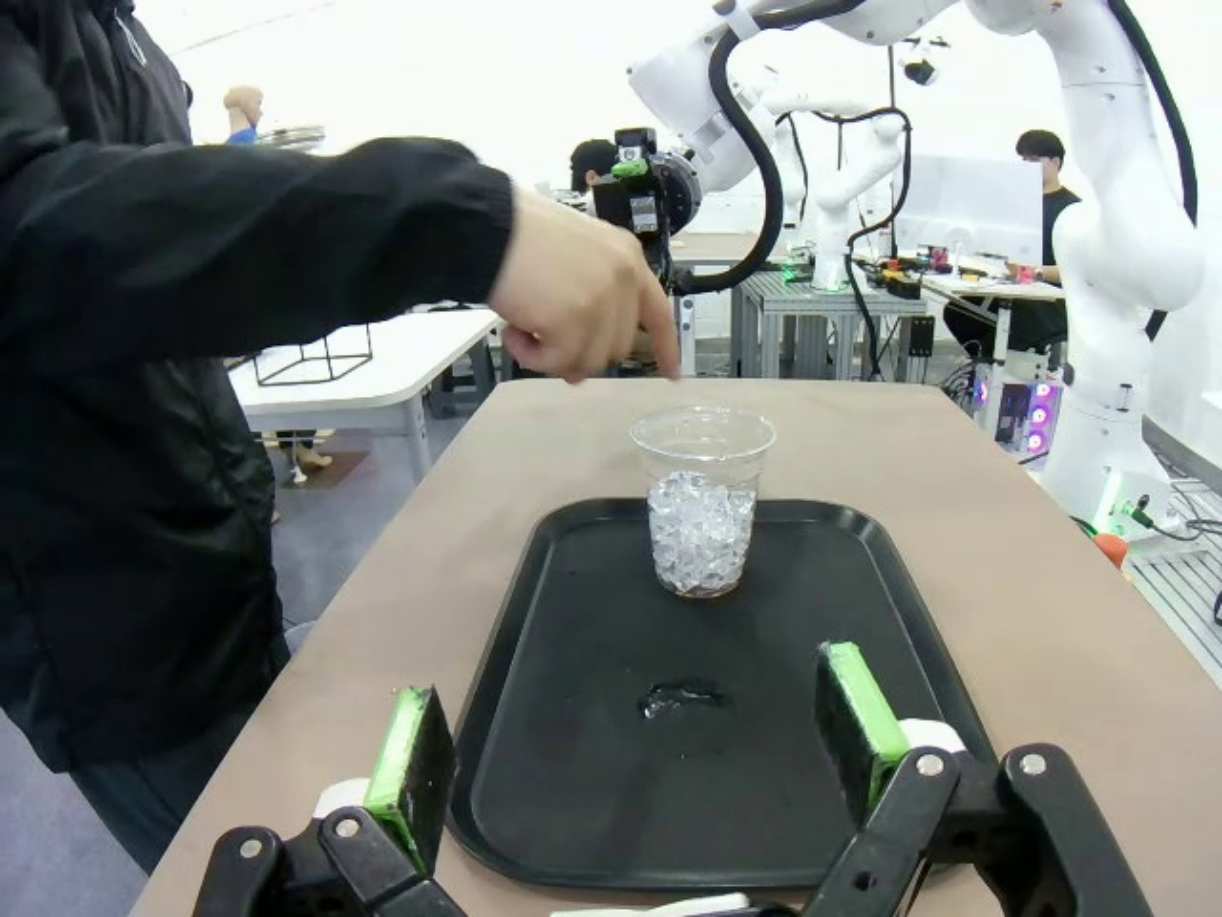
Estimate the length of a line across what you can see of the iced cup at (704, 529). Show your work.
Real span: about 12.7 cm
Edge pixels: (704, 407), (704, 597)
Span in the image = 597 - 407 = 190 px
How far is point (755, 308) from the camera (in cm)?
242.5
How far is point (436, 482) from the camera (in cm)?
63.4
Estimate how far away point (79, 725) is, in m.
0.36
